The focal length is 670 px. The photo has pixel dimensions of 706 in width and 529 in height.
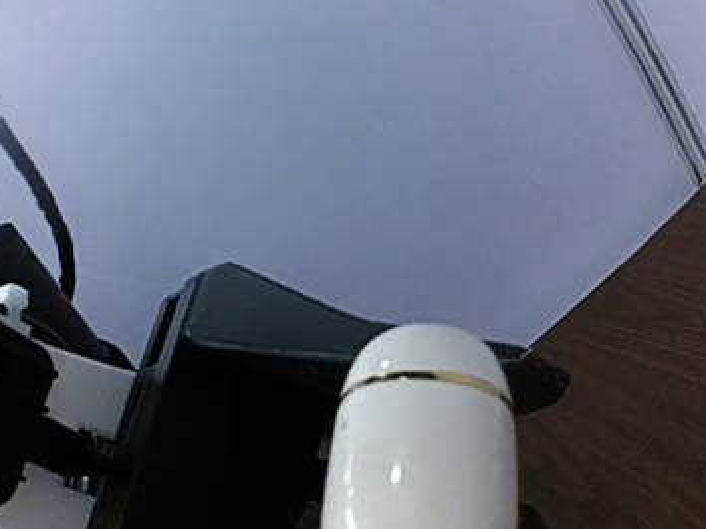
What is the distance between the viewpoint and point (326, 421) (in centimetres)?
16.6

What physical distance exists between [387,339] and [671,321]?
60.0cm

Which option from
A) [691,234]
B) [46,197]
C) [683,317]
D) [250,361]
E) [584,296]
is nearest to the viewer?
[250,361]

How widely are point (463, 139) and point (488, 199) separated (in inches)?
2.94

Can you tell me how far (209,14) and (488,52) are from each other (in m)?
0.317

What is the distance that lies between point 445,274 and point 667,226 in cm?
27.6

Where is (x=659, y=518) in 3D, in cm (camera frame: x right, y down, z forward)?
(21.1, 18.6, 42.2)

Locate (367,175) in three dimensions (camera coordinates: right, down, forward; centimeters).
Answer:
(1.6, -9.5, 71.5)

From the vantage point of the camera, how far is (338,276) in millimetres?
725

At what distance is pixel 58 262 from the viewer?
646mm

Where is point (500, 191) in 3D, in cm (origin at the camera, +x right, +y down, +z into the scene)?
(16.9, -8.3, 75.7)

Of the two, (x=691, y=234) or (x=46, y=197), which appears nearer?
(x=46, y=197)

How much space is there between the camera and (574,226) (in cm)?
78.7

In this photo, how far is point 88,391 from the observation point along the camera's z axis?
0.147 m

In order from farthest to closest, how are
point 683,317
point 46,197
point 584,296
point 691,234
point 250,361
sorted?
point 584,296
point 691,234
point 46,197
point 683,317
point 250,361

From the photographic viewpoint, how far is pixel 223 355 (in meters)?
0.144

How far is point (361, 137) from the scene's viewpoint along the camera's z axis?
0.708 metres

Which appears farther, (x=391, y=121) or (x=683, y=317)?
(x=391, y=121)

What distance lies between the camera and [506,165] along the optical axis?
0.755m

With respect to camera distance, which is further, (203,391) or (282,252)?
(282,252)

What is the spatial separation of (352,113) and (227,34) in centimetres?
15.7

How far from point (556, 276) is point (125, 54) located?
55.0 cm

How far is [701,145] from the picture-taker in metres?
0.798
